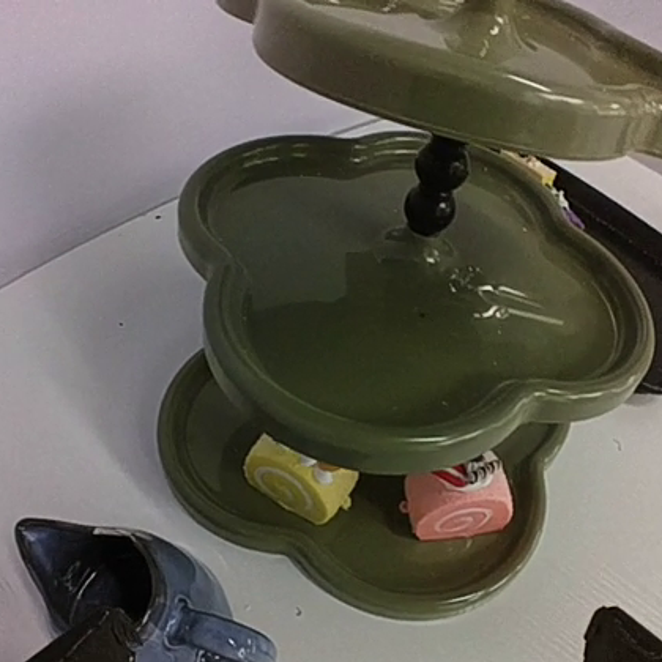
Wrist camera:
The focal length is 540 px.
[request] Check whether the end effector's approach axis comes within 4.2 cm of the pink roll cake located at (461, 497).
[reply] No.
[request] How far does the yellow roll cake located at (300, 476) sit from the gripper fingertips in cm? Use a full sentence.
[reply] The straight-line distance between the gripper tips and the yellow roll cake located at (300, 476) is 18.2 cm.
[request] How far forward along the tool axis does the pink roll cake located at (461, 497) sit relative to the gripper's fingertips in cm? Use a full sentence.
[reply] Projected onto the approach axis, the distance from the fingertips to the pink roll cake located at (461, 497) comes to 15.5 cm.
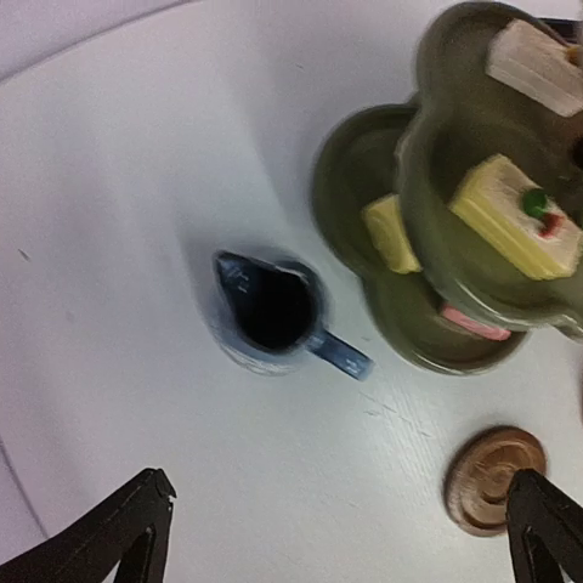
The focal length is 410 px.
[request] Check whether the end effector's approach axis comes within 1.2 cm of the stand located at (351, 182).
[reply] No.
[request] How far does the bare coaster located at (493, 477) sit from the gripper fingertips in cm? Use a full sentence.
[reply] The straight-line distance between the gripper tips and the bare coaster is 30.4 cm.
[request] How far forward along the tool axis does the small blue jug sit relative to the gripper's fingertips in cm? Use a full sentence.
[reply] Projected onto the approach axis, the distance from the fingertips to the small blue jug comes to 16.1 cm.
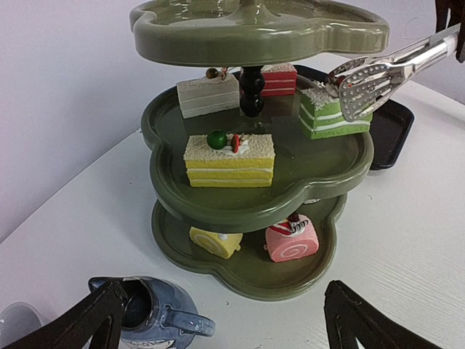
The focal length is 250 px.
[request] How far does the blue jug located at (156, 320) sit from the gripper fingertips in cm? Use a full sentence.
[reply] The straight-line distance between the gripper tips and the blue jug located at (156, 320) is 12.8 cm.
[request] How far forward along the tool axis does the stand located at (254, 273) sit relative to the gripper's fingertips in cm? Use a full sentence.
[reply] Projected onto the approach axis, the distance from the fingertips to the stand located at (254, 273) comes to 13.3 cm.
